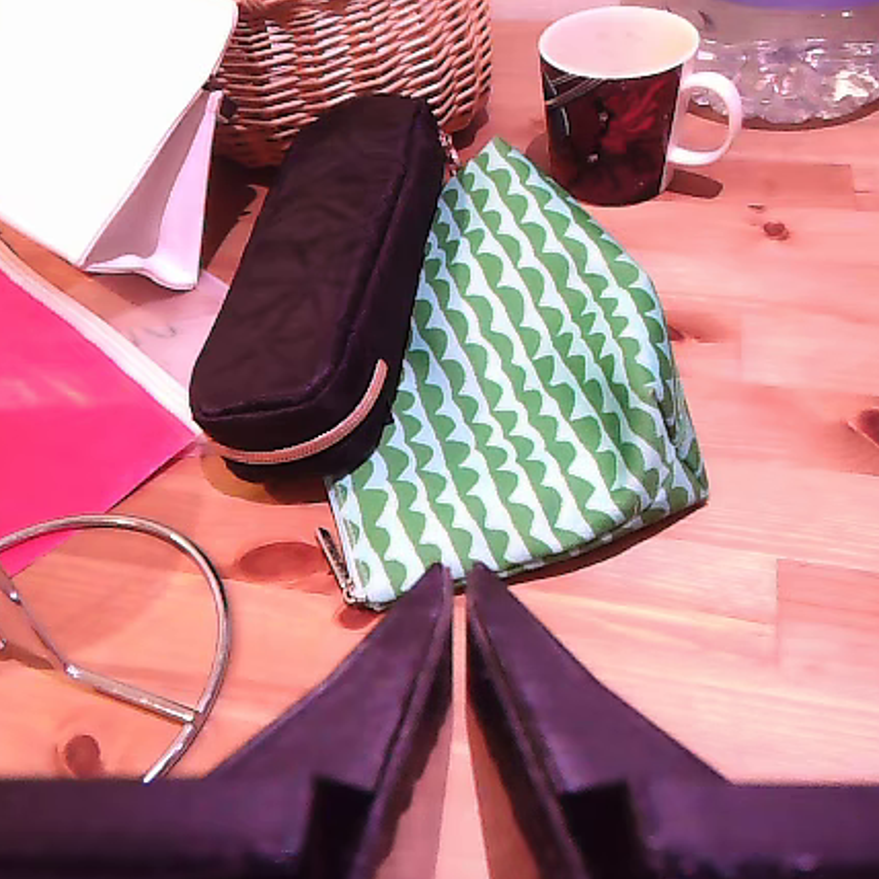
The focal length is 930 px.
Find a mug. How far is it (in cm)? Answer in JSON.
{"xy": [615, 95], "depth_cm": 46.3}
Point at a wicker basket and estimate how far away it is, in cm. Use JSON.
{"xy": [317, 5], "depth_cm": 47.6}
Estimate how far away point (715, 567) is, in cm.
34.5
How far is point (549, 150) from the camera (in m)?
0.526
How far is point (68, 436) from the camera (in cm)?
41.7
